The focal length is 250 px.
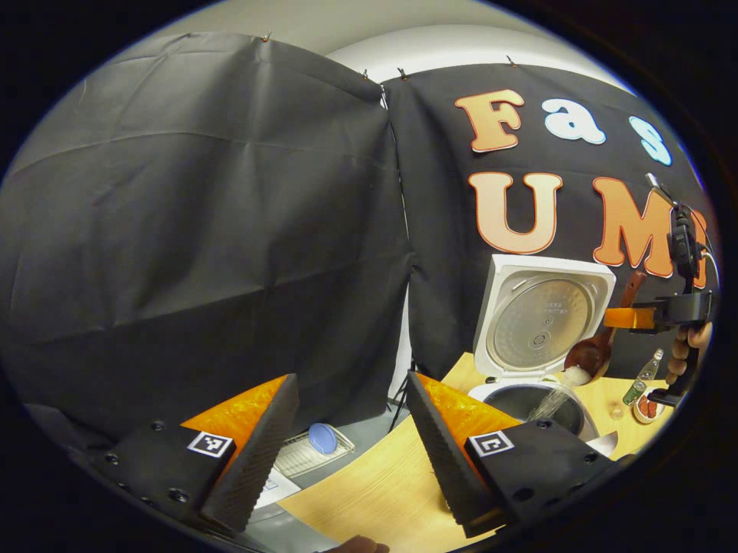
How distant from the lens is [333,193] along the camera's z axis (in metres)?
0.661

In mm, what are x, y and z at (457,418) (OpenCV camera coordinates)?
(41, 71, 88)

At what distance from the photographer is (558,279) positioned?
29.3cm

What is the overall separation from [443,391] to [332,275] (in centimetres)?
61.4

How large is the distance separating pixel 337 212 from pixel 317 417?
0.978 metres

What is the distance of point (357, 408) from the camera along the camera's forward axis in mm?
1155

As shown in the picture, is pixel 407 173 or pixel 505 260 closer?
pixel 505 260

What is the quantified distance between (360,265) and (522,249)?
1.830ft

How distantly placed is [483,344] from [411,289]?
0.704 m

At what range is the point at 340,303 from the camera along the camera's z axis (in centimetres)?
77.2

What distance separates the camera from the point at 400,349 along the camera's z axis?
1.209 metres

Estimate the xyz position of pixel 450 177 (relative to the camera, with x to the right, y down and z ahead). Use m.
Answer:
(0.329, -0.444, 0.862)

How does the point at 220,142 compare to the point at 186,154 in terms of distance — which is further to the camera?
the point at 220,142

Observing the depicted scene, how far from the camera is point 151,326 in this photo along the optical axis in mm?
313

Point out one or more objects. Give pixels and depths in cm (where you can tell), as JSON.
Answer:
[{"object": "open white rice cooker", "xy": [542, 322], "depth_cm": 33.0}, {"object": "pale room wall", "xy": [442, 43]}, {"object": "brown wooden spoon", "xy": [594, 349]}]

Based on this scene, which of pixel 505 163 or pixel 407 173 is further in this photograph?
pixel 407 173

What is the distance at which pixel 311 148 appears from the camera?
0.585 m

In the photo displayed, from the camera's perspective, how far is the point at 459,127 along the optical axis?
75.5 cm
